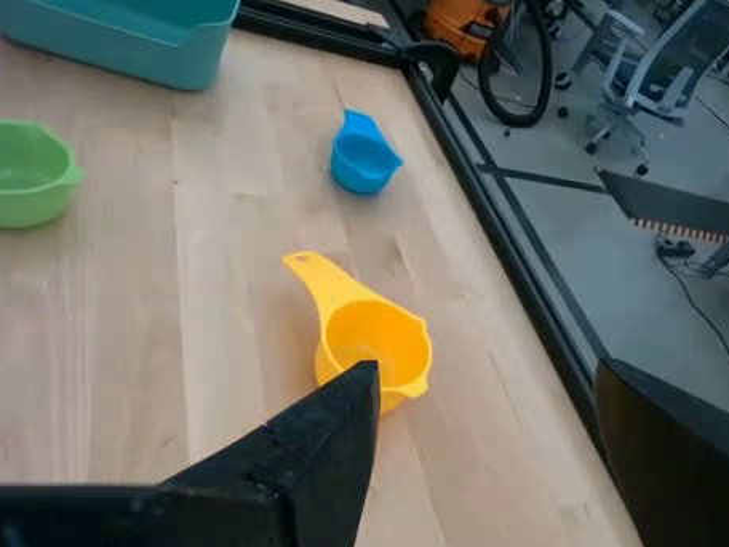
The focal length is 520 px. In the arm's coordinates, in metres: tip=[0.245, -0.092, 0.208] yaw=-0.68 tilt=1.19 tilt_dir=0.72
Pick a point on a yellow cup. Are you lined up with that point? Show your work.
Yellow cup: pixel (371, 330)
Going straight down, the gripper lands: below the picture
Offset right in the picture ≈ 0.020 m
Offset up in the picture ≈ 0.171 m
Picture right, in the arm's axes = (cos(yaw), sin(yaw)) = (cos(-0.68), sin(-0.68)) = (0.778, -0.629)
Picture up, in the arm's axes = (-sin(yaw), cos(yaw)) = (0.629, 0.778)
Move = offset right · picture right + offset up · picture up = 0.020 · (0.778, -0.629) + 0.171 · (0.629, 0.778) = (0.123, 0.120) m
New position = tip + move = (0.245, -0.092) + (0.123, 0.120) = (0.368, 0.028) m
Distance to move = √(0.123² + 0.120²) = 0.172 m
Lined up (within 0.02 m)? 0.172 ≥ 0.02, so no
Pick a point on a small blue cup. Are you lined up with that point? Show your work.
Small blue cup: pixel (366, 162)
Going straight down, the gripper lands: below the picture
Offset right in the picture ≈ -0.003 m
Offset up in the picture ≈ 0.389 m
Picture right, in the arm's axes = (cos(yaw), sin(yaw)) = (cos(-0.68), sin(-0.68)) = (0.778, -0.629)
Picture up, in the arm's axes = (-sin(yaw), cos(yaw)) = (0.629, 0.778)
Move = offset right · picture right + offset up · picture up = -0.003 · (0.778, -0.629) + 0.389 · (0.629, 0.778) = (0.242, 0.305) m
New position = tip + move = (0.245, -0.092) + (0.242, 0.305) = (0.487, 0.213) m
Distance to move = √(0.242² + 0.305²) = 0.389 m
Lined up (within 0.02 m)? 0.389 ≥ 0.02, so no
